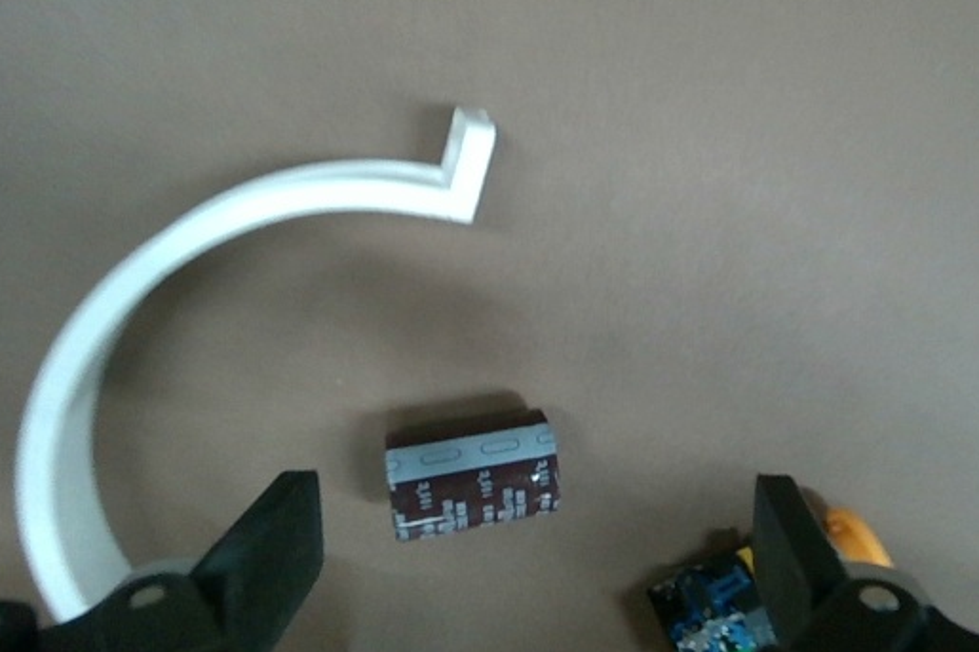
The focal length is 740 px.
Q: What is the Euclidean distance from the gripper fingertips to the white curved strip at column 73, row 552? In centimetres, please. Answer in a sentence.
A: From the fingertips, the distance to the white curved strip at column 73, row 552 comes to 11.7 centimetres.
